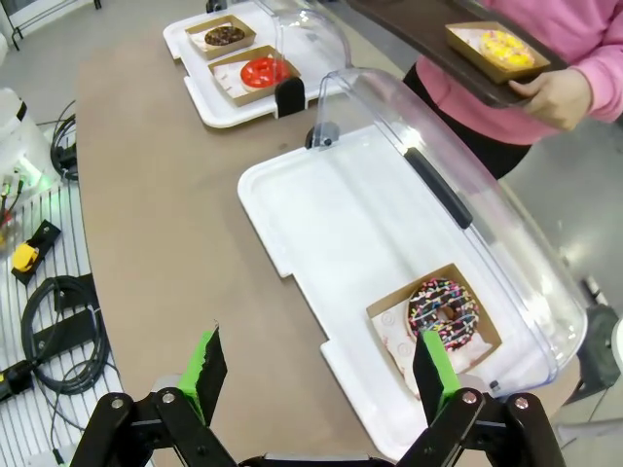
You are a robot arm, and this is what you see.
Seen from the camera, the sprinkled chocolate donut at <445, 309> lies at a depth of 410 mm.
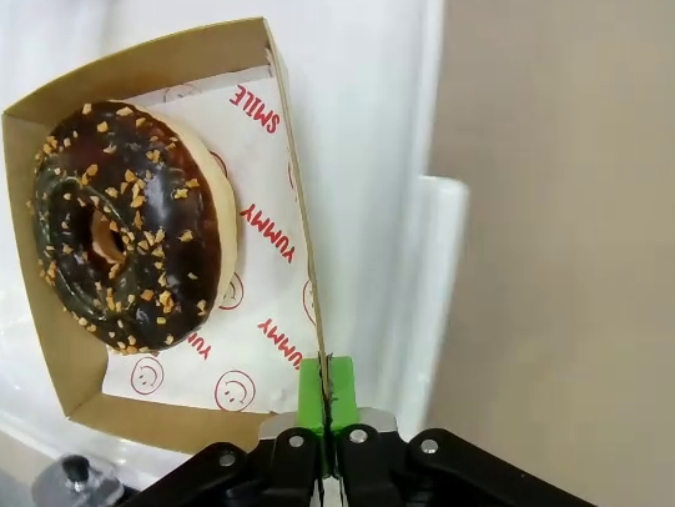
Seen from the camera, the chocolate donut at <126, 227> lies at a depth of 139 mm.
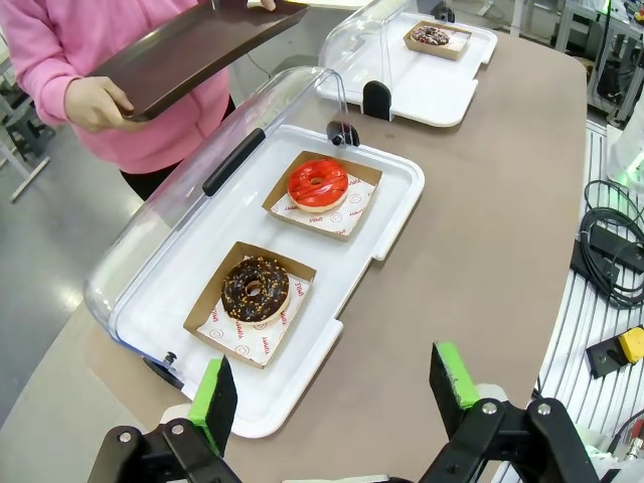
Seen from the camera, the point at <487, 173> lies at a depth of 553 mm.
